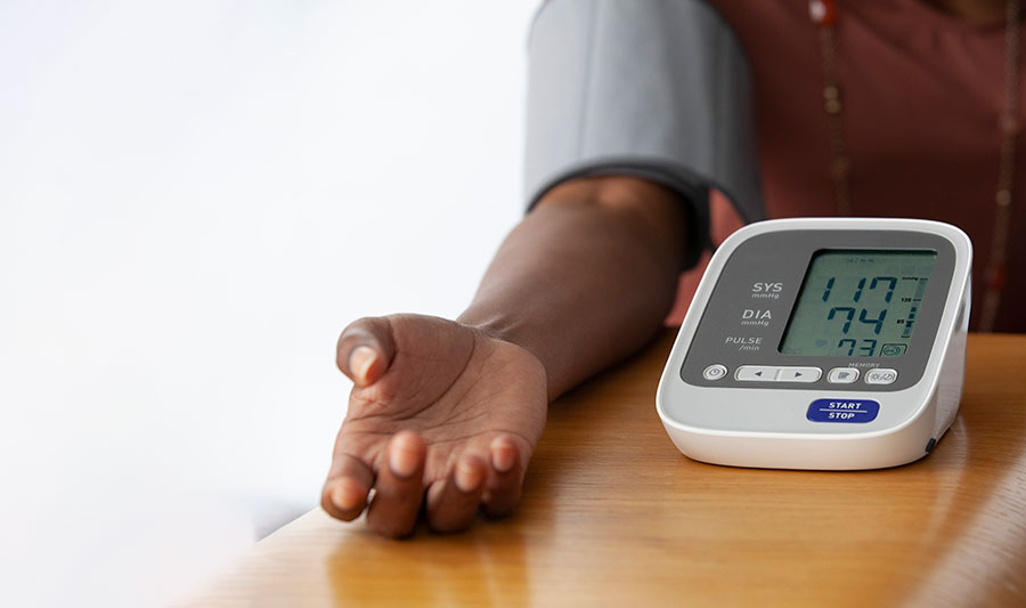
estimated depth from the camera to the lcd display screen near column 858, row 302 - 0.76 m
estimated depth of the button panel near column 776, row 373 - 0.75 m
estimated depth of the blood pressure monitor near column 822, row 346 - 0.75 m
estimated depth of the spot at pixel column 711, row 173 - 1.08 m
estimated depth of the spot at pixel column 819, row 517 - 0.68 m
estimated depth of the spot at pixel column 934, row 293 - 0.75 m
